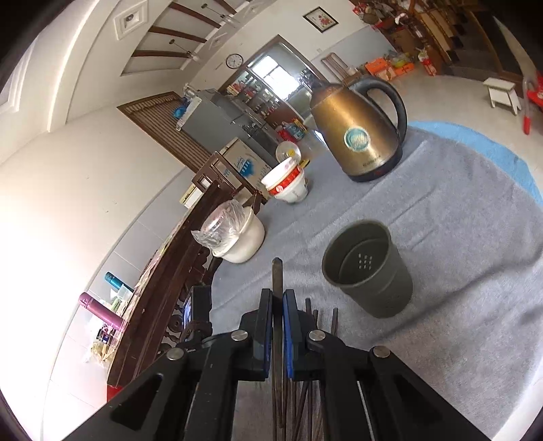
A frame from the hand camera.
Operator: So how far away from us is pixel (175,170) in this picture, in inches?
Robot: approx. 89.1 inches
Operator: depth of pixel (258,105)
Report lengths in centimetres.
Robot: approx. 385.5 centimetres
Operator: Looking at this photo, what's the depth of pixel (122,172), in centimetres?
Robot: approx. 164.7 centimetres
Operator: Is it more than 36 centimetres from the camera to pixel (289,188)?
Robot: yes
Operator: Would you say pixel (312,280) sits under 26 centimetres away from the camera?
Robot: no
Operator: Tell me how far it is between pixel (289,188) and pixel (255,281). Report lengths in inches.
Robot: approx. 10.2 inches
